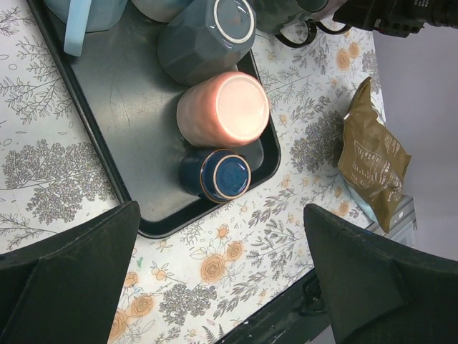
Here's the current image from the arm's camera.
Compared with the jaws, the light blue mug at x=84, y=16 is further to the left in the image.
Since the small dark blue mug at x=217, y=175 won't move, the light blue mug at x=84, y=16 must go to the right in the image to meet it.
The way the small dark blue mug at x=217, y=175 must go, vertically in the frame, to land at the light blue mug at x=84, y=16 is up.
